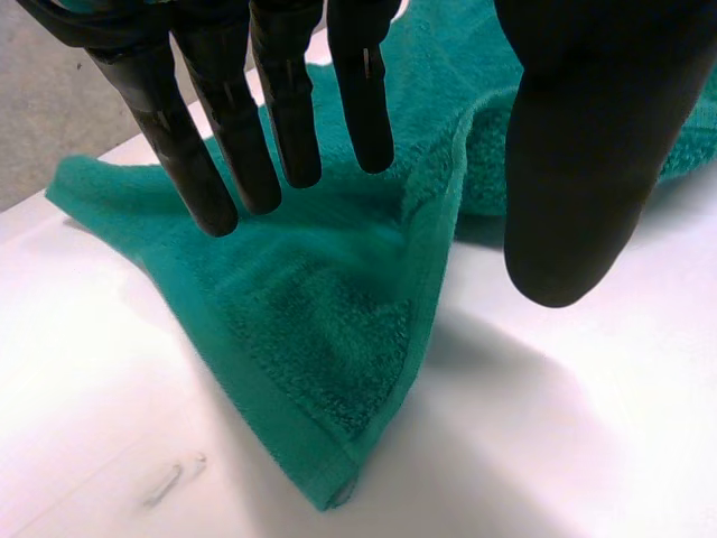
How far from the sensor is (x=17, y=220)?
49.3 centimetres

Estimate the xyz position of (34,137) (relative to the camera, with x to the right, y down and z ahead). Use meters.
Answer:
(-0.409, -0.170, 0.547)

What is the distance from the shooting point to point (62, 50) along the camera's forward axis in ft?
1.745

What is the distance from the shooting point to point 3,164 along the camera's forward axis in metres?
0.540

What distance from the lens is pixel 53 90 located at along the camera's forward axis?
1.771 ft

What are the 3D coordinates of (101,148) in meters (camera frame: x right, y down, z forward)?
(-0.349, -0.168, 0.590)

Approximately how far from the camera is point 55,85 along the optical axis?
1.770 ft

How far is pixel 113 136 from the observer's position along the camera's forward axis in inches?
23.36

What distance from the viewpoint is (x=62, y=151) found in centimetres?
56.9

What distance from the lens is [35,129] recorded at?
545 millimetres

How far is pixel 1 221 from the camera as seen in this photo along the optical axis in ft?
1.699

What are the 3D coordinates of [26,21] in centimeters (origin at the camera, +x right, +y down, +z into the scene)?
(-38.5, -29.0, 50.5)
